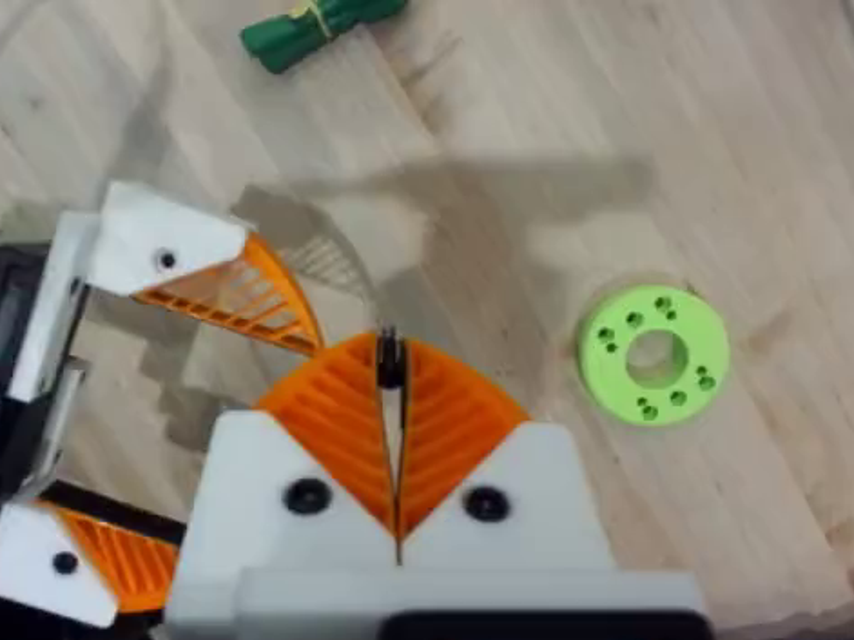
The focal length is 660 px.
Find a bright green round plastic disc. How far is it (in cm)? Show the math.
Location: (655, 396)
Endpoints: (579, 356), (727, 356)
Apparent size = 727 - 579 = 148 px
True size ≈ 8.9 cm
Distance = focal length * true size / apparent size = 660 * 8.9 / 148 = 39.7 cm
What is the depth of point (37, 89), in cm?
41.3
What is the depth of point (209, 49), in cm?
40.3
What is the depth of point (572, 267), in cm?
41.8
